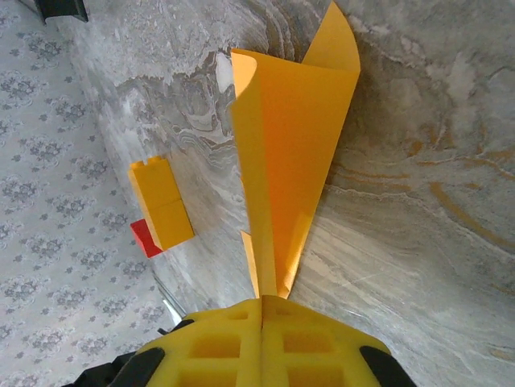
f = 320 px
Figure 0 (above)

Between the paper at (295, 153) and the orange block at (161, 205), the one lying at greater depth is the orange block.
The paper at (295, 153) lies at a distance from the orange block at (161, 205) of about 0.202 m.
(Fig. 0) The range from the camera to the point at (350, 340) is 0.064 m.
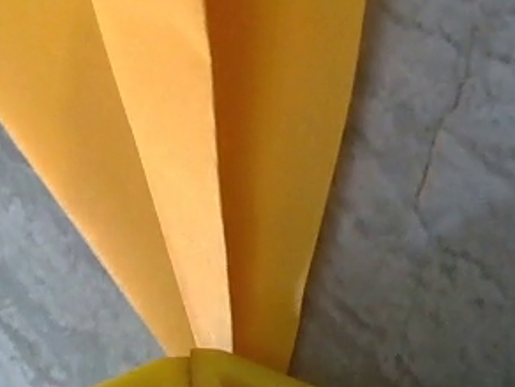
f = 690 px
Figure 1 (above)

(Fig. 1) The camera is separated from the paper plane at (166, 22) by 0.088 m.
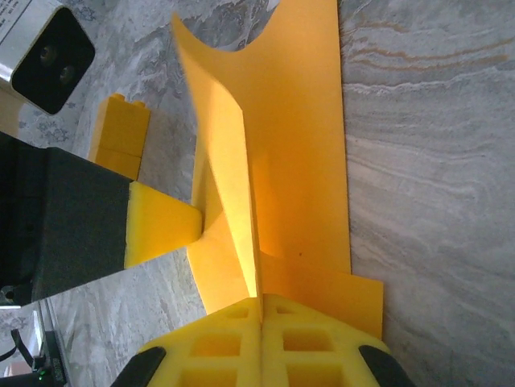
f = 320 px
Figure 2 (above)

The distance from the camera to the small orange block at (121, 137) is 0.234 m.
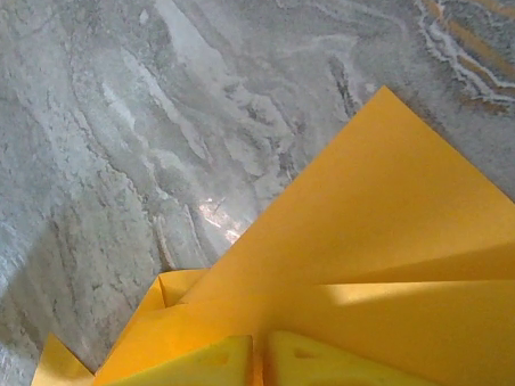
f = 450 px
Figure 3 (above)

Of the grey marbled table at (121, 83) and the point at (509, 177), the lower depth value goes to the point at (509, 177).
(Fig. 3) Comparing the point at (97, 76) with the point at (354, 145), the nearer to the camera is the point at (354, 145).
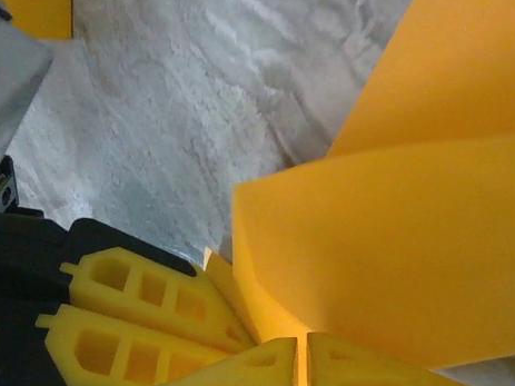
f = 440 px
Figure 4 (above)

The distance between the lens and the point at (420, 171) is 0.076 m.
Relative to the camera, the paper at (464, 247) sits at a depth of 0.073 m.
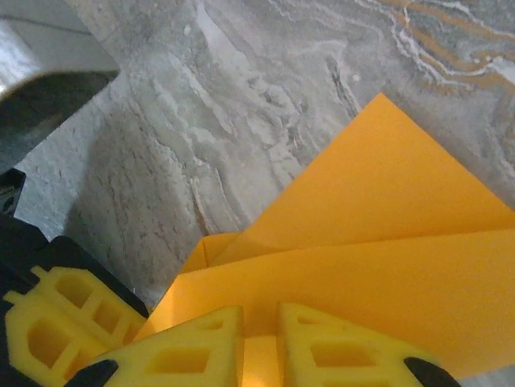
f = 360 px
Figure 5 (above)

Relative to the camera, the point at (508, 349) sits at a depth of 0.077 m.
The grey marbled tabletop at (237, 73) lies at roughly 0.102 m from the camera.
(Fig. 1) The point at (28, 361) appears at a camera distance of 0.122 m.
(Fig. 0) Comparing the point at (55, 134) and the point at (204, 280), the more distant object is the point at (55, 134).
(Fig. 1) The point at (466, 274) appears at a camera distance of 0.082 m.
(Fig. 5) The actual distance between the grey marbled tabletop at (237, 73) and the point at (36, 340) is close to 0.085 m.
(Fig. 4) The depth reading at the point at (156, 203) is 0.160 m.
